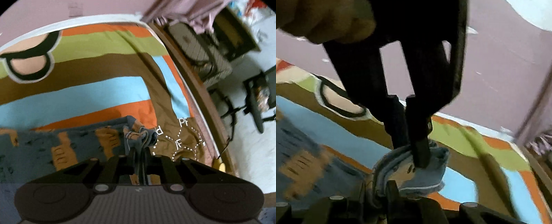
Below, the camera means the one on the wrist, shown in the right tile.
distance from camera to the surface at column 541, row 139, in metres?
Answer: 0.637
Tell which is farther away: the surface at column 419, row 150 or the surface at column 338, row 23.
Answer: surface at column 419, row 150
Is the surface at column 372, row 75 less than 0.085 metres away from where the picture was taken? Answer yes or no.
Answer: no
